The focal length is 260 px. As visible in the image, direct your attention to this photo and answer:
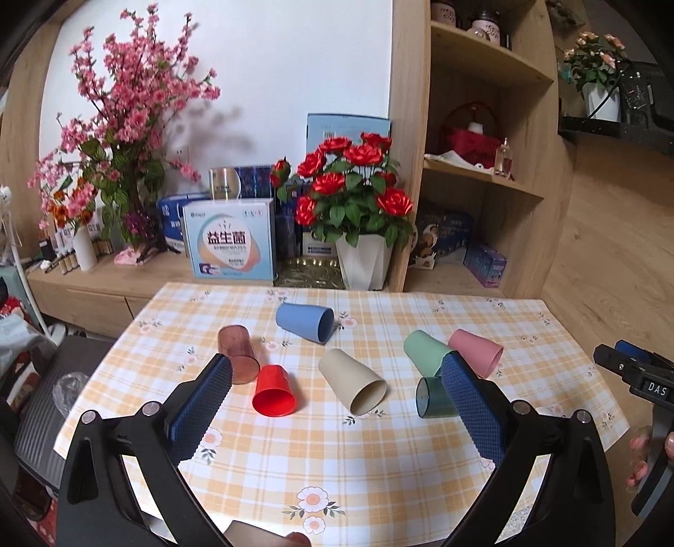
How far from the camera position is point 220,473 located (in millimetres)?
254

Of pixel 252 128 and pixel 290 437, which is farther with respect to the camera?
pixel 252 128

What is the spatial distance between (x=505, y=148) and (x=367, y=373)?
2.352ft

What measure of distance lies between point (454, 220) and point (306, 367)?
759mm

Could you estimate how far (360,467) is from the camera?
0.942ft

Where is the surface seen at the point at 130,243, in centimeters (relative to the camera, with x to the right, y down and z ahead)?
(-87.2, -15.4, 84.1)

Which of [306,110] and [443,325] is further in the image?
[306,110]

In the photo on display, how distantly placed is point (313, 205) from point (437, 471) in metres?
0.57

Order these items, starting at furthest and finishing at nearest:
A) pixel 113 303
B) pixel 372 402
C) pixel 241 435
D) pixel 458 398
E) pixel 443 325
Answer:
pixel 113 303 → pixel 443 325 → pixel 372 402 → pixel 241 435 → pixel 458 398

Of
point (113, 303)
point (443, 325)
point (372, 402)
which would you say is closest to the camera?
point (372, 402)

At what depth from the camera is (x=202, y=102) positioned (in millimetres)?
734

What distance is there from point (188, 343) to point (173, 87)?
69.5 centimetres

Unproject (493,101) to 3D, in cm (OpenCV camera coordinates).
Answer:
(60.1, -68.1, 67.2)

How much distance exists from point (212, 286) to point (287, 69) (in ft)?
2.61

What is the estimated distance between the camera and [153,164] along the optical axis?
742mm

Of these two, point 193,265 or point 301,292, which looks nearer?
point 301,292

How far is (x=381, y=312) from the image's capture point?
0.62 metres

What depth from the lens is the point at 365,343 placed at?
20.49 inches

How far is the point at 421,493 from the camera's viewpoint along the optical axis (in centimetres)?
24.4

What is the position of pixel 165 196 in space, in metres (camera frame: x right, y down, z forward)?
(-0.726, -0.355, 0.896)

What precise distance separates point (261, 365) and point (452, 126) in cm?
91.1

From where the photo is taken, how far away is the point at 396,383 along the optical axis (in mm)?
428

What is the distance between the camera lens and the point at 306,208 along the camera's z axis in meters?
0.58
